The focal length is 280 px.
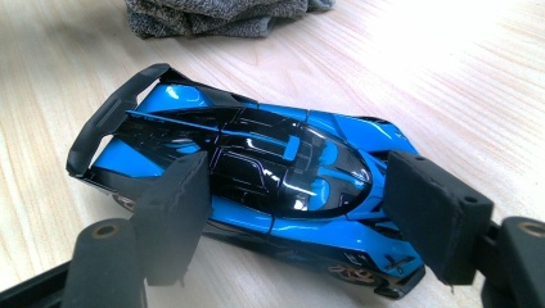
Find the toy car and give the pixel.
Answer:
[257, 186]

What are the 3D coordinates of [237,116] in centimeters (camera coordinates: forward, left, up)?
(11.8, 1.5, 1.6)

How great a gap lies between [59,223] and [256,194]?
0.324 feet

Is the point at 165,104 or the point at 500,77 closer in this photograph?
the point at 165,104

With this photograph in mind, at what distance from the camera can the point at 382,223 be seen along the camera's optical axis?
100mm

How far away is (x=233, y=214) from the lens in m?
0.10

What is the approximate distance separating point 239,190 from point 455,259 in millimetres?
67

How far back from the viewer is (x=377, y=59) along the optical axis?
7.41 inches

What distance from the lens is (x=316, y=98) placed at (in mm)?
169

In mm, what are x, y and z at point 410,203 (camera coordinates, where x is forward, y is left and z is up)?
(78, -39, -14)

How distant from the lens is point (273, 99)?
17.0cm

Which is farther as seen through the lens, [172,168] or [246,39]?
[246,39]

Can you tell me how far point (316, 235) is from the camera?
95mm

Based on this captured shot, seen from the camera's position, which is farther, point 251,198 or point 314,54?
point 314,54

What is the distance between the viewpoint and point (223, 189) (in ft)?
0.34

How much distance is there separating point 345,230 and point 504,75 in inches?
6.37

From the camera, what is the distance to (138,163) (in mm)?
112

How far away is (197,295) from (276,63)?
147mm
